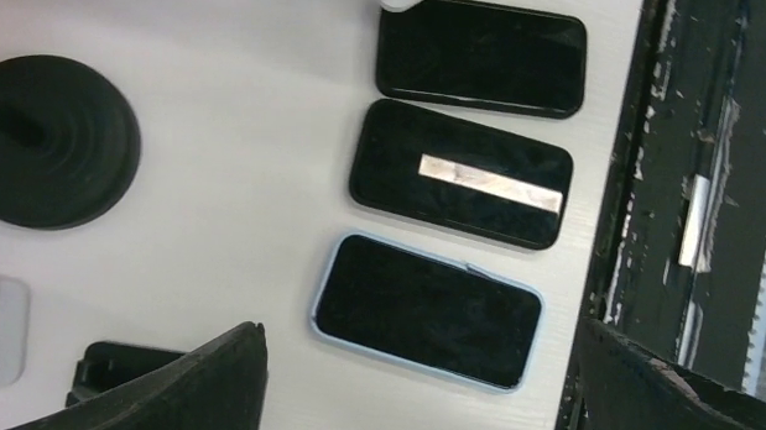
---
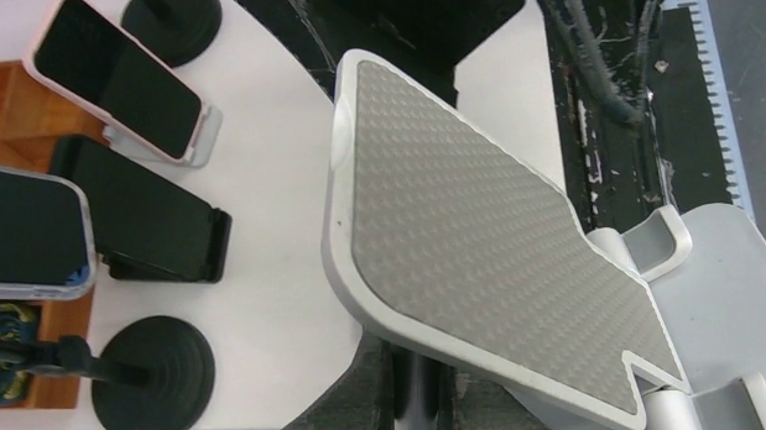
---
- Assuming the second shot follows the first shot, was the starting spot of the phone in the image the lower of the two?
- Yes
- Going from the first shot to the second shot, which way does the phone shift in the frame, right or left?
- Left
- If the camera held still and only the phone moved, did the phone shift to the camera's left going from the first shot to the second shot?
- Yes
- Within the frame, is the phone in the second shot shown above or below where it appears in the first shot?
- Above
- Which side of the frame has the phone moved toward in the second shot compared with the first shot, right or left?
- Left
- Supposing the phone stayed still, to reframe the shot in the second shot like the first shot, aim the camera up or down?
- Up
